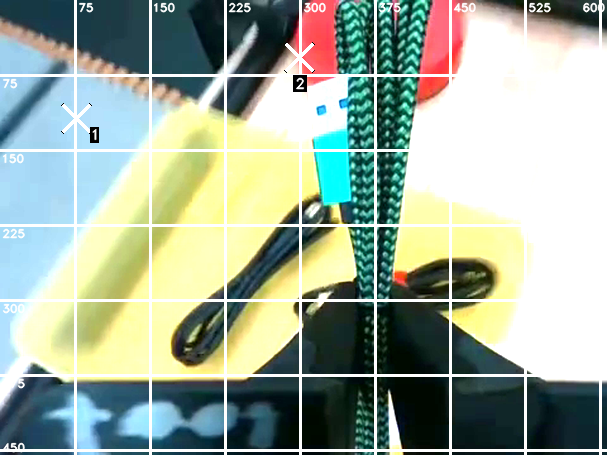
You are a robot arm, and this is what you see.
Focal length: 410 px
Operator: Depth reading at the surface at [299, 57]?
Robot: around 35.5 centimetres
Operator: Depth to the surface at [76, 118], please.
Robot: around 157.1 centimetres
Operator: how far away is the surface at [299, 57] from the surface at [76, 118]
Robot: around 149.4 centimetres
